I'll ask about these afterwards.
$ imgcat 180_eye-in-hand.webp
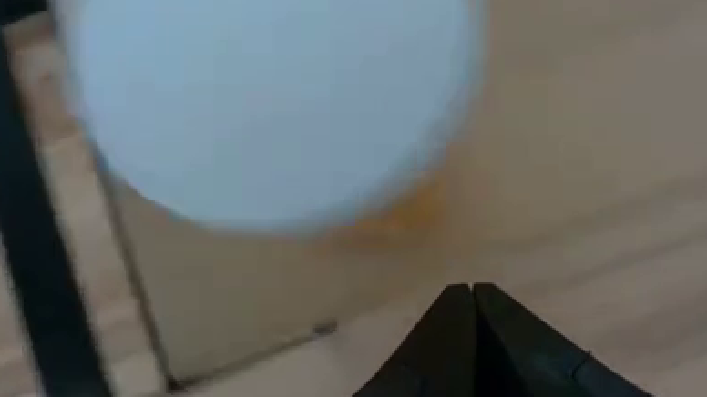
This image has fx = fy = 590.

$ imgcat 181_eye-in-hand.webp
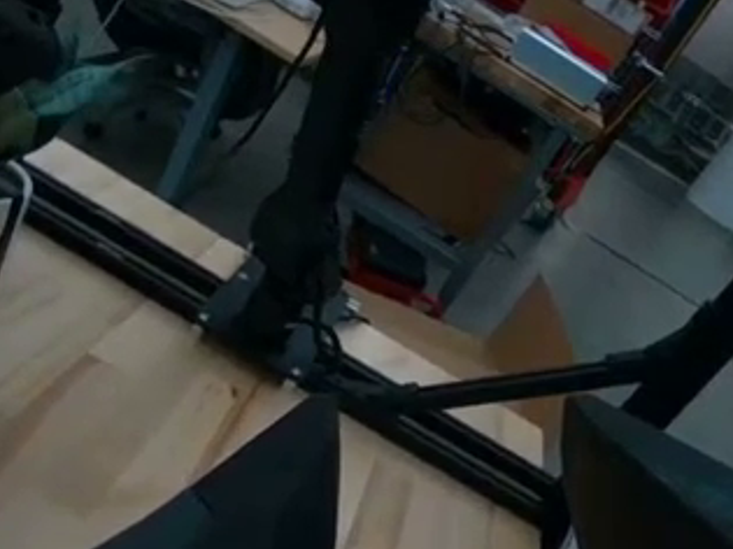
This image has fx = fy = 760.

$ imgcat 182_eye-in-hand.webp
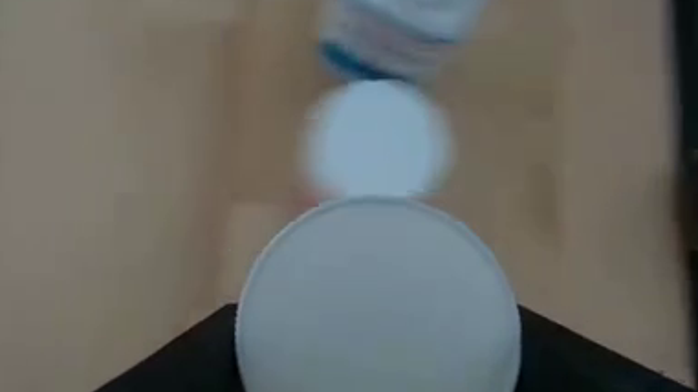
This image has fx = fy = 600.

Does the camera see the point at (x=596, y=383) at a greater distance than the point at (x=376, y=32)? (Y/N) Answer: N
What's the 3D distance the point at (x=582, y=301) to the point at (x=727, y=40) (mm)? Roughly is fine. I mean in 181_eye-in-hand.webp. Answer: 2781 millimeters
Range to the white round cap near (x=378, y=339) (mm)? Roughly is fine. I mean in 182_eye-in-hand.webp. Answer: 89 millimeters
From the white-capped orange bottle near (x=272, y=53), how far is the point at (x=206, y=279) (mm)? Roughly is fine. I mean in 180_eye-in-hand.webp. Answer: 81 millimeters
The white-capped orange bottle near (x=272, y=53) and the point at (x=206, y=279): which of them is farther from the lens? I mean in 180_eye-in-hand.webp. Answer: the point at (x=206, y=279)
